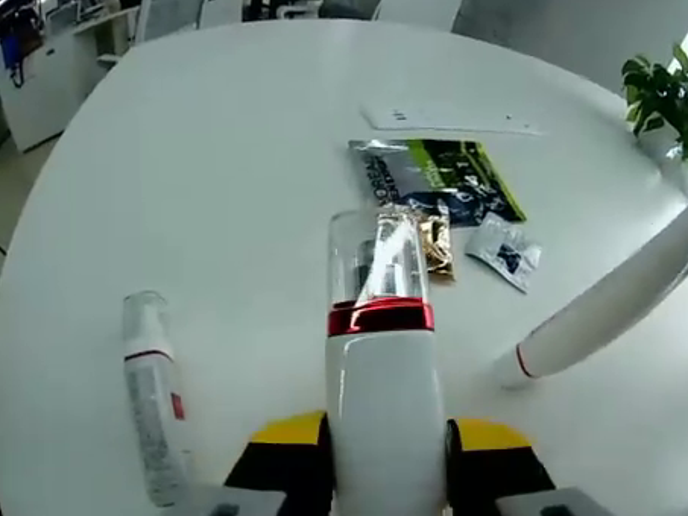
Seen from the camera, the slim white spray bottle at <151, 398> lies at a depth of 133 mm.
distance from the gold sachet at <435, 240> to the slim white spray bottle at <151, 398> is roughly 222 mm
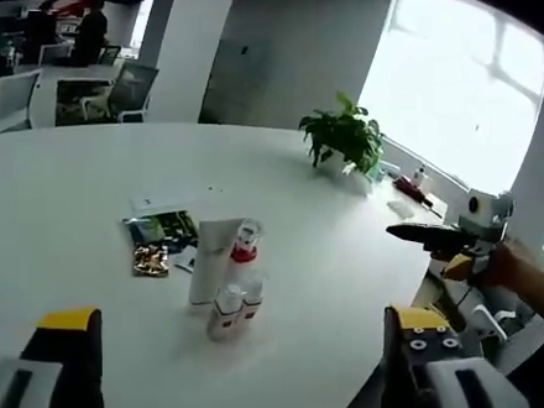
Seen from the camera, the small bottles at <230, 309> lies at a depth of 313 mm.
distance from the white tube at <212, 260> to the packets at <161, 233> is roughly 238 mm
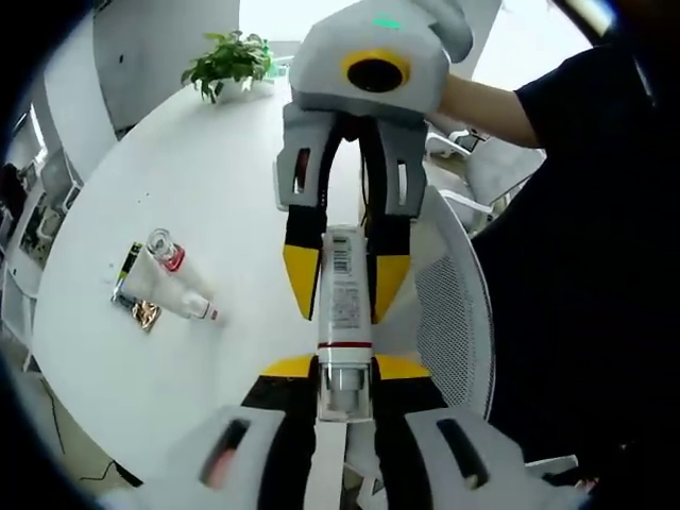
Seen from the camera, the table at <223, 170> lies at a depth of 502 mm.
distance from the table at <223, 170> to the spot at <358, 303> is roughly 561 mm
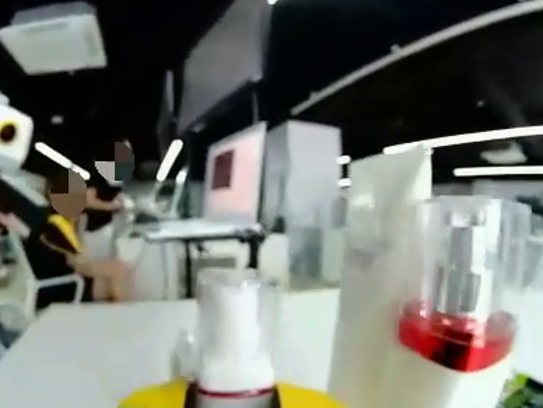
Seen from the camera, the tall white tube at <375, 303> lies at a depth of 114 mm.
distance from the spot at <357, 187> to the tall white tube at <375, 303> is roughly 58 mm
